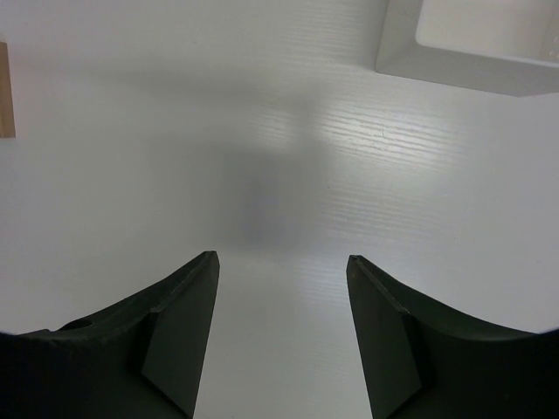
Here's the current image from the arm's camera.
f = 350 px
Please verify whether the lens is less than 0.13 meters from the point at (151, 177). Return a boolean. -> False
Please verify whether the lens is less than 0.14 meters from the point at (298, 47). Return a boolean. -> False
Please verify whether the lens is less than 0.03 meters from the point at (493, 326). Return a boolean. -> False
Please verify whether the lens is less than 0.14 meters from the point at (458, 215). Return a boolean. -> False
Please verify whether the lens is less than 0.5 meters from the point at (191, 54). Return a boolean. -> True
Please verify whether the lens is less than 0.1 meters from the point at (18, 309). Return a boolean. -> False
